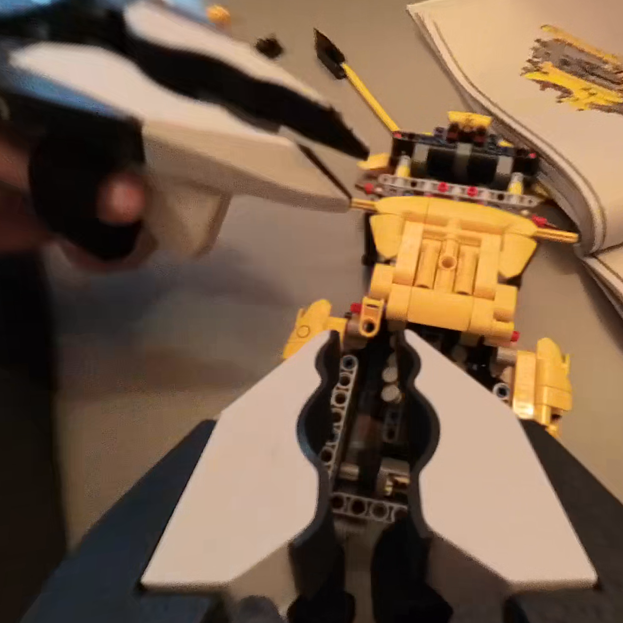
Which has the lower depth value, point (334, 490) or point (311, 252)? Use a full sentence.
Of point (311, 252) and point (334, 490), the one nearer the lens is point (334, 490).
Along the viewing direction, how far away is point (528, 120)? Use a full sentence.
Looking through the camera, point (528, 120) is about 278 mm away.
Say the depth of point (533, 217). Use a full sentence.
Along the camera's viewing axis, point (533, 217) is 235 mm out.
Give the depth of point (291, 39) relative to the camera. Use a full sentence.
The z-distance from the camera to point (291, 39) is 371 mm.
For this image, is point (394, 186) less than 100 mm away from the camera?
Nope
